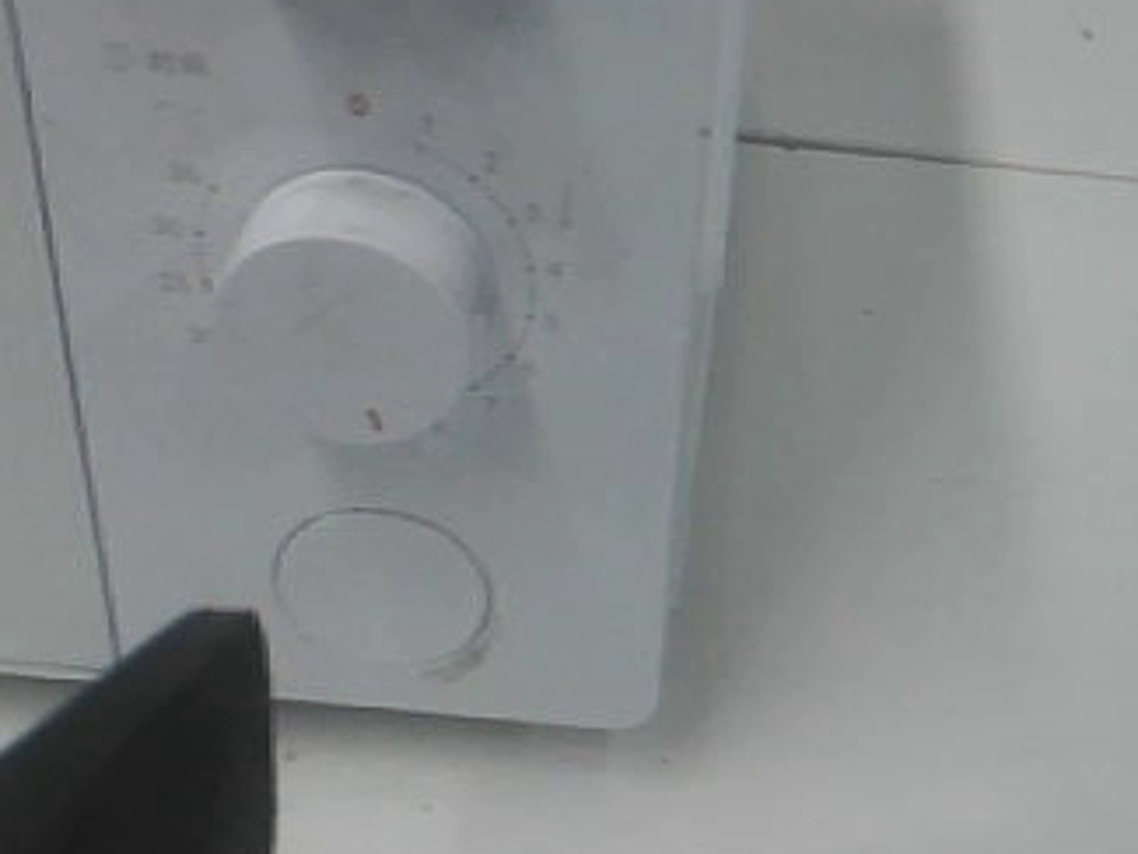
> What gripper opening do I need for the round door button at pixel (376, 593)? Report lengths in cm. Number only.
3.6
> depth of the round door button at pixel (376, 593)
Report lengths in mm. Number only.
291
